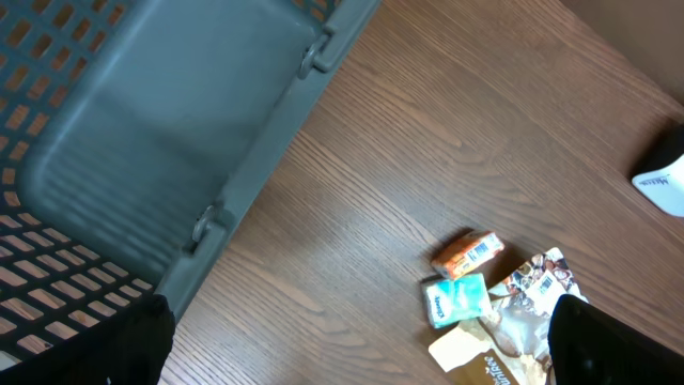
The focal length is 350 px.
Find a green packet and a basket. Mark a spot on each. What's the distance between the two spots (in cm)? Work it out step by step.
Green packet: pixel (456, 298), depth ≈ 42.5 cm
Basket: pixel (160, 91), depth ≈ 40.8 cm
Offset across the image ≈ 43.4 cm
Depth offset = 42.5 − 40.8 = 1.7 cm
Straight-line distance = √(offset across the image² + depth offset²) = √(43.4² + 1.7²) = 43.4 cm
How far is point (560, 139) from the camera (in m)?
0.479
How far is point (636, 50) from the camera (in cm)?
48.5
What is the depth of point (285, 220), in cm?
44.0
